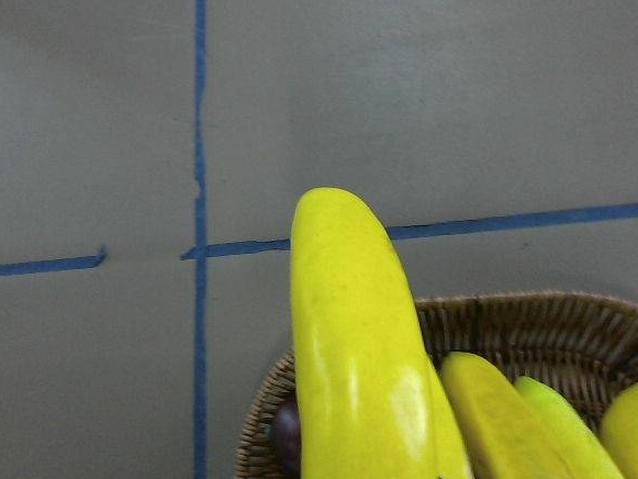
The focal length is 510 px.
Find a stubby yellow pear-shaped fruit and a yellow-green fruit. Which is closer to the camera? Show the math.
Stubby yellow pear-shaped fruit: pixel (633, 422), depth ≈ 26.5 cm
Yellow-green fruit: pixel (364, 387), depth ≈ 12.6 cm
Depths: 12.6 < 26.5
Answer: yellow-green fruit
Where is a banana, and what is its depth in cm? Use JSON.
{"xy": [517, 466], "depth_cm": 24.6}
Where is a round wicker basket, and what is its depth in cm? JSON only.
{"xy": [589, 345], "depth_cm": 31.9}
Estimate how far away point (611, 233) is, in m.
0.346
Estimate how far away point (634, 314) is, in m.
0.293
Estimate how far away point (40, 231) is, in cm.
44.0
